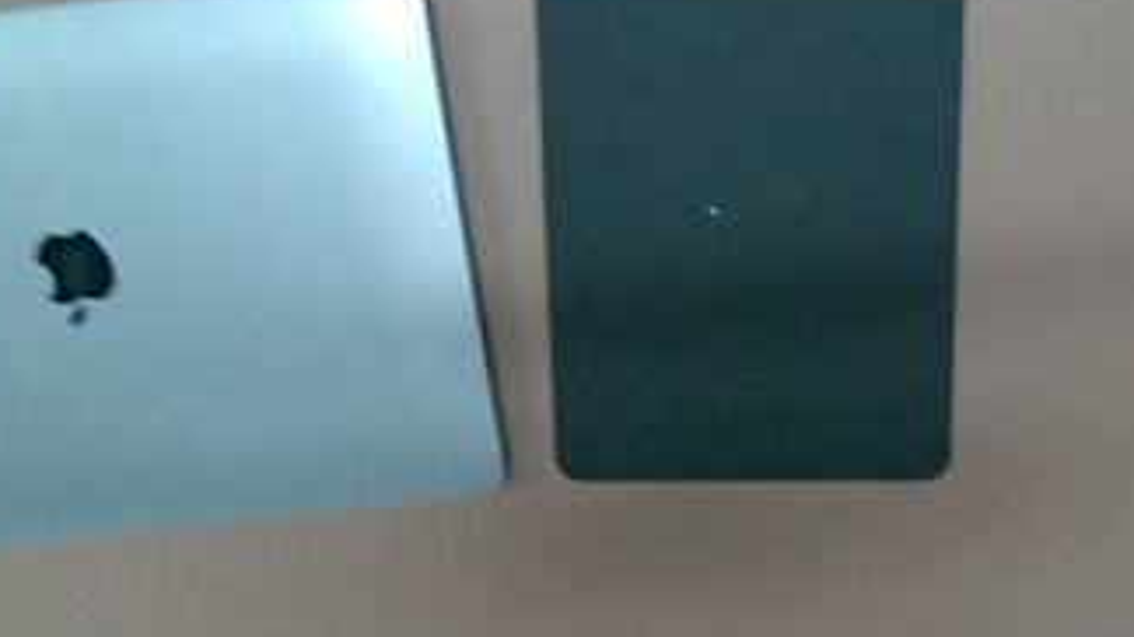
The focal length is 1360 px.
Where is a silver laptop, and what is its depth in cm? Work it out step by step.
Location: (89, 267)
Opposite edges: (39, 10), (105, 530)
Span in pixels = √((105 - 39)² + (530 - 10)²) = 524 px
Physical span ≈ 21.2 cm
Depth = focal length × physical span / span in pixels = 1360 × 21.2 / 524 = 55.0 cm
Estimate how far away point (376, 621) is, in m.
0.581
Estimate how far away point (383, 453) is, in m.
0.555
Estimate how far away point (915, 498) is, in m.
0.565
